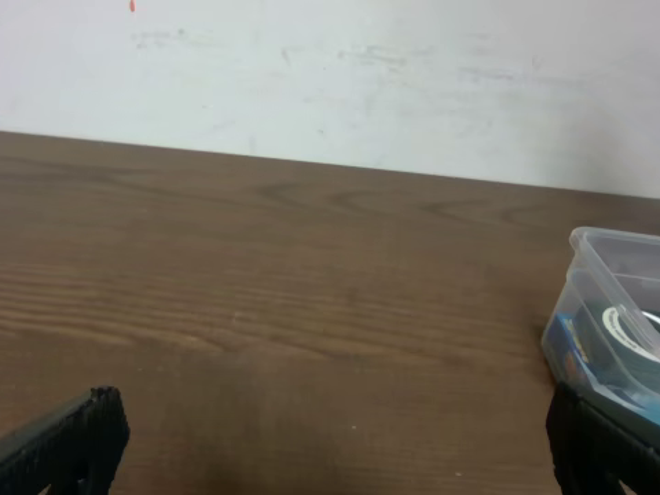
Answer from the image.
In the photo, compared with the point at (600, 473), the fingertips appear higher.
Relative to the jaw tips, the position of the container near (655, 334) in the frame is higher.
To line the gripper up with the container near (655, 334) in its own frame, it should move 17.8 centimeters right and 7.4 centimeters down.
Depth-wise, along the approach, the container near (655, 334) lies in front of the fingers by 12.3 centimeters.
